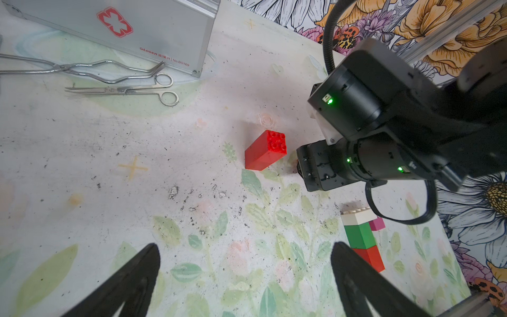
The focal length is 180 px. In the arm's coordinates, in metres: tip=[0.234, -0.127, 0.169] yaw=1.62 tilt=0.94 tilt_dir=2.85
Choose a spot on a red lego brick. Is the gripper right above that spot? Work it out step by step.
Red lego brick: pixel (266, 150)
Going straight down, the gripper lands at: (196, 241)
Offset right in the image ~ 0.072 m
Offset up in the image ~ 0.109 m
Image right, in the arm's axes = (cos(yaw), sin(yaw)) = (cos(1.62), sin(1.62)) = (-0.049, 0.999)
Image up, in the arm's axes = (-sin(yaw), cos(yaw)) = (-0.999, -0.049)
Move = offset right * image right + offset up * image up = 0.072 * (-0.049, 0.999) + 0.109 * (-0.999, -0.049) = (-0.112, 0.067) m
Target = tip + move = (0.234, -0.127) + (-0.112, 0.067) = (0.122, -0.060) m
Length of the move = sqrt((-0.112)**2 + 0.067**2) = 0.131 m
Lined up (within 0.02 m)? 0.131 >= 0.02, so no
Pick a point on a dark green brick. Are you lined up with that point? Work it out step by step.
Dark green brick: pixel (360, 234)
Going straight down, the gripper lands at: (196, 241)
Offset right in the image ~ 0.290 m
Offset up in the image ~ 0.005 m
Image right, in the arm's axes = (cos(yaw), sin(yaw)) = (cos(1.62), sin(1.62)) = (-0.049, 0.999)
Image up, in the arm's axes = (-sin(yaw), cos(yaw)) = (-0.999, -0.049)
Move = offset right * image right + offset up * image up = 0.290 * (-0.049, 0.999) + 0.005 * (-0.999, -0.049) = (-0.019, 0.289) m
Target = tip + move = (0.234, -0.127) + (-0.019, 0.289) = (0.215, 0.162) m
Length of the move = sqrt((-0.019)**2 + 0.289**2) = 0.290 m
Lined up (within 0.02 m)? 0.290 >= 0.02, so no
